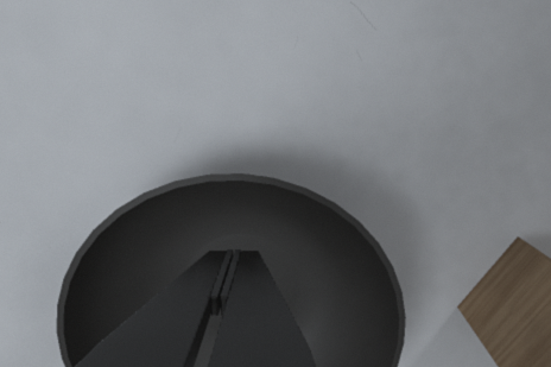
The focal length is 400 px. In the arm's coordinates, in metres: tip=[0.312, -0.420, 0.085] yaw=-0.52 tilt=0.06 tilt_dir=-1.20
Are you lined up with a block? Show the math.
Block: at (533, 314)
Spot straight below the gripper: (246, 195)
Error right in the picture ≈ 0.137 m
Error up in the picture ≈ -0.052 m
Picture right, in the arm's axes = (cos(yaw), sin(yaw)) = (cos(-0.52), sin(-0.52)) = (0.868, -0.497)
Picture up, in the arm's axes = (-sin(yaw), cos(yaw)) = (0.497, 0.868)
Move = error right × picture right + error up × picture up = 0.137 × (0.868, -0.497) + (-0.052) × (0.497, 0.868) = (0.093, -0.113) m
Goal = tip + move = (0.312, -0.420) + (0.093, -0.113) = (0.405, -0.533) m
Distance to move = √(0.093² + (-0.113)²) = 0.146 m
Lined up (within 0.02 m)? 0.146 ≥ 0.02, so no
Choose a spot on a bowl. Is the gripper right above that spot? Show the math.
Bowl: at (222, 215)
Spot straight below the gripper: (246, 195)
Error right in the picture ≈ -0.014 m
Error up in the picture ≈ -0.015 m
Picture right, in the arm's axes = (cos(yaw), sin(yaw)) = (cos(-0.52), sin(-0.52)) = (0.868, -0.497)
Picture up, in the arm's axes = (-sin(yaw), cos(yaw)) = (0.497, 0.868)
Move = error right × picture right + error up × picture up = -0.014 × (0.868, -0.497) + (-0.015) × (0.497, 0.868) = (-0.020, -0.006) m
Goal = tip + move = (0.312, -0.420) + (-0.020, -0.006) = (0.292, -0.426) m
Distance to move = √((-0.020)² + (-0.006)²) = 0.021 m
Lined up (within 0.02 m)? 0.021 ≥ 0.02, so no
